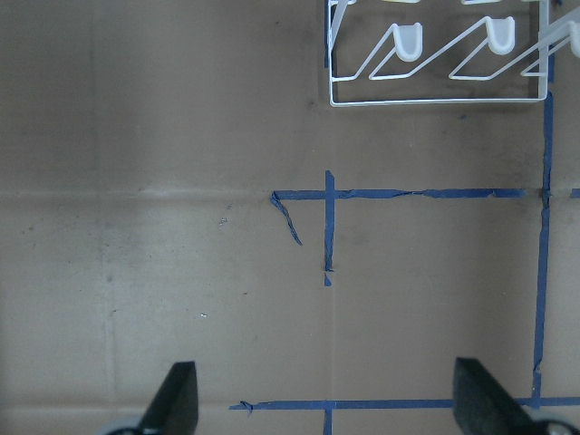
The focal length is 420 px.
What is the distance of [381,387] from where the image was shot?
0.482 metres

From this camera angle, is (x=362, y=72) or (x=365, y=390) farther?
(x=365, y=390)

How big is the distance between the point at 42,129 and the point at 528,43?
532 millimetres

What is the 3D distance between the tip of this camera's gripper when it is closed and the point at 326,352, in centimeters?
33.3

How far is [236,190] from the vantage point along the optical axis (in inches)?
18.16

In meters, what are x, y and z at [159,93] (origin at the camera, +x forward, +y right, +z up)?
(0.452, -0.142, 0.133)

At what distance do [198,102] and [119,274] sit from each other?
0.208 meters

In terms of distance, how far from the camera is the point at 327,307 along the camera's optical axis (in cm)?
47.3

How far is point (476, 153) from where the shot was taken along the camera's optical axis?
1.507ft

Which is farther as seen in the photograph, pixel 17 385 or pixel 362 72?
pixel 17 385

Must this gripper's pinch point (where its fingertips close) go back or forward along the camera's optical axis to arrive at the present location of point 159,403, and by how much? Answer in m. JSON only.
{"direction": "back", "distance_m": 0.043}

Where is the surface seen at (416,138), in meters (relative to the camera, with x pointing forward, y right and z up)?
(0.458, 0.135, 0.086)

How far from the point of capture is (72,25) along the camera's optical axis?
1.460 feet

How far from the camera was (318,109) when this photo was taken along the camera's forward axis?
1.491ft

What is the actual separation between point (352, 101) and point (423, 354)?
294 millimetres

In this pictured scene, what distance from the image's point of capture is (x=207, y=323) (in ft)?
1.555

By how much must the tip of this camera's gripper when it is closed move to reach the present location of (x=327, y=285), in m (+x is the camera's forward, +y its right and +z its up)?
(0.311, 0.028, -0.019)

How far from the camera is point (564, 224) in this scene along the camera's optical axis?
0.467 meters

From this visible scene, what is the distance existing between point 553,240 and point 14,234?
0.598 metres

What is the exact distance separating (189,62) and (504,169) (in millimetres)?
360

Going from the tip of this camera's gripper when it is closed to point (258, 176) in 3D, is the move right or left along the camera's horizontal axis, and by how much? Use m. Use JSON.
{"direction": "left", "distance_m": 0.048}

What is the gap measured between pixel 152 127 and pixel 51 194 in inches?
5.28

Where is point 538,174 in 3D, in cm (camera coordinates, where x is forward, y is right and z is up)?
(46.2, 27.1, 4.7)

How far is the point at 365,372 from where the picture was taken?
0.480 meters
